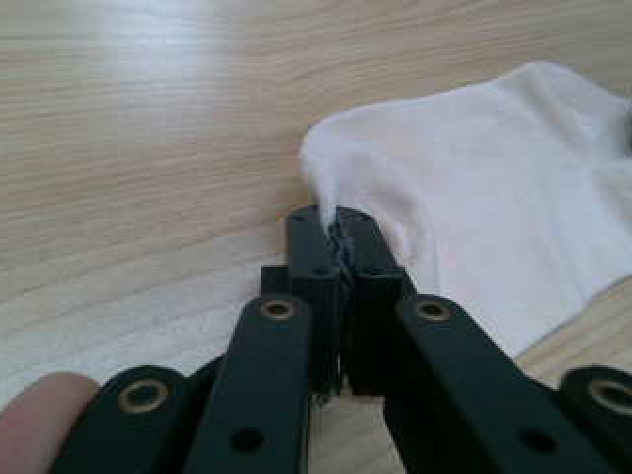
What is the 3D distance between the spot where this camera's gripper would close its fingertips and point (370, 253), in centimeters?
2.8

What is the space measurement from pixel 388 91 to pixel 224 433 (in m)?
0.142

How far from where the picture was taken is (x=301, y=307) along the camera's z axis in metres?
0.074

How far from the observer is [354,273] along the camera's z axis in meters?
0.084

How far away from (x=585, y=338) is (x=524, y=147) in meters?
0.070

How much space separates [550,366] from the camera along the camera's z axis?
0.347ft

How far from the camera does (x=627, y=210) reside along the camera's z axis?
154 mm

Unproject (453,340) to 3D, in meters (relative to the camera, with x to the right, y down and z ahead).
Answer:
(0.021, 0.016, 0.067)

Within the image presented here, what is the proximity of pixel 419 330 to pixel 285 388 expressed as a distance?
0.025 metres

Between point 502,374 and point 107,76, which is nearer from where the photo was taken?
point 502,374

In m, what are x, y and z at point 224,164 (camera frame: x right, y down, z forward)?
(-0.027, -0.021, 0.126)

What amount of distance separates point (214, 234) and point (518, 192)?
0.320 feet

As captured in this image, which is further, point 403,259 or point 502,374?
point 403,259

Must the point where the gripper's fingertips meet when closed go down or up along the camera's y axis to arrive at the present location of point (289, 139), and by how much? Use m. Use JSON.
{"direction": "up", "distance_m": 0.039}

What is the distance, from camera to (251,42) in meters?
0.155

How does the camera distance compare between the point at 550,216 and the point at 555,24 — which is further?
the point at 555,24

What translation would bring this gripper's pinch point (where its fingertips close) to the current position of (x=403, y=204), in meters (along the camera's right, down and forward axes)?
(0.022, -0.016, 0.003)

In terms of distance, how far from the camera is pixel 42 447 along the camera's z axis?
50 mm

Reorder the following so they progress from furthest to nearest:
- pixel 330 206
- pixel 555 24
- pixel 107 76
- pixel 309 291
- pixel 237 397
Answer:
pixel 555 24 > pixel 107 76 > pixel 330 206 > pixel 309 291 > pixel 237 397

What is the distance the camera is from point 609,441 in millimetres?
53

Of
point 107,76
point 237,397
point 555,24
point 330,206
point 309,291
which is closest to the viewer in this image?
point 237,397

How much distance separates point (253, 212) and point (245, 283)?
2.2 cm

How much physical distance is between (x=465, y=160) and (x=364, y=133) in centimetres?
3.7

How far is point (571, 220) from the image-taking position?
0.476 feet

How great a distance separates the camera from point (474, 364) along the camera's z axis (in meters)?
0.062

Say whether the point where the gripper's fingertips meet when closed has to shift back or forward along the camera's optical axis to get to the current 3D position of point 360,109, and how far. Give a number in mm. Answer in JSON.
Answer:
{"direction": "forward", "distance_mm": 21}

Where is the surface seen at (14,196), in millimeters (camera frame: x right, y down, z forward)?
(-77, -10, 103)
